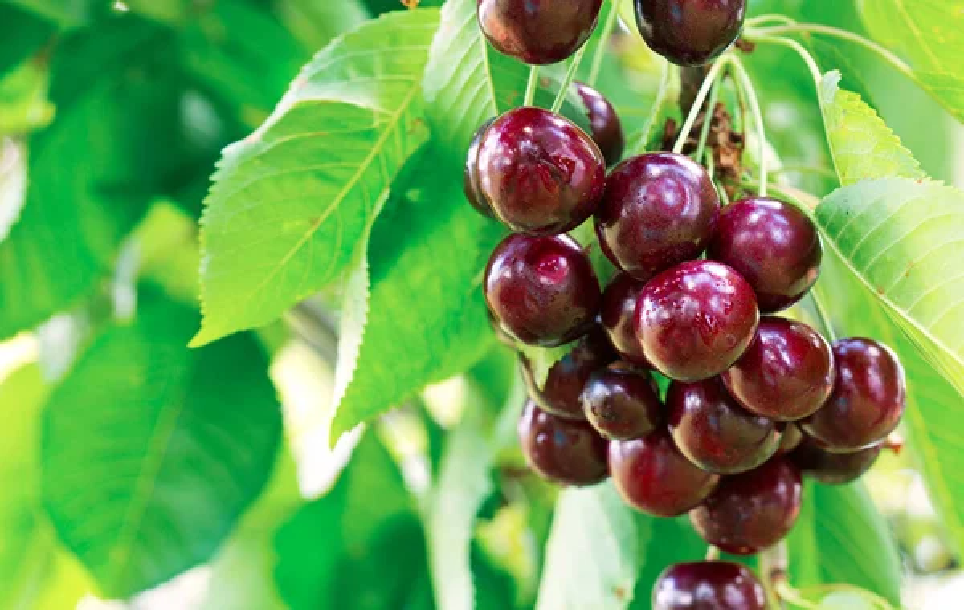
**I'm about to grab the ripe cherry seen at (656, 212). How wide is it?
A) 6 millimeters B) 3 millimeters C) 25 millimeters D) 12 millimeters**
C)

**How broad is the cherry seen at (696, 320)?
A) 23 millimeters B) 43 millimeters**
A)

